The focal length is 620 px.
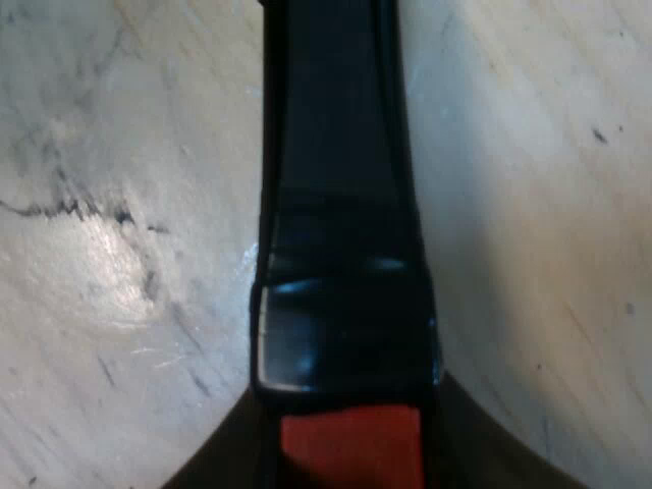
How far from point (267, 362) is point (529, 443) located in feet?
0.242

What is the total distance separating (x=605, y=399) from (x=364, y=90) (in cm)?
8.7

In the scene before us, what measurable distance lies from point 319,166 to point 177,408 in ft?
0.239

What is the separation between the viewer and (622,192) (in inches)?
5.30

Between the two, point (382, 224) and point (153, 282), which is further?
point (153, 282)

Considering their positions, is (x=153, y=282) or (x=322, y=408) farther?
(x=153, y=282)

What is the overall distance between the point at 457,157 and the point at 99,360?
9.0 centimetres

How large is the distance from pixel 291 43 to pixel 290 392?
5.1cm

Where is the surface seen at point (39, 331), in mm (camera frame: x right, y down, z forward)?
(-65, 17, 138)

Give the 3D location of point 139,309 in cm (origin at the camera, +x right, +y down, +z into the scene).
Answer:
(-4.3, 1.2, 13.7)

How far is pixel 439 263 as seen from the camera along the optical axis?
13.5 centimetres

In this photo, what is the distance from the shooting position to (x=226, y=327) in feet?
0.448

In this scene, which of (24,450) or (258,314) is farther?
(24,450)

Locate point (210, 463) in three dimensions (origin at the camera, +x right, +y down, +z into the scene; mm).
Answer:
(-15, 26, 78)

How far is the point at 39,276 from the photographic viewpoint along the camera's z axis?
0.139 metres

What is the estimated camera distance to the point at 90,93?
0.140 m

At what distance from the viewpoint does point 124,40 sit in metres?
0.140

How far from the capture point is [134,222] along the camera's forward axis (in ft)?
0.454

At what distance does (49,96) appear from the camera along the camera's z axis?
14.0 cm

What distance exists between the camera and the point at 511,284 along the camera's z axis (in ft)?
0.441

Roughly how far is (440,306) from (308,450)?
5.9 centimetres
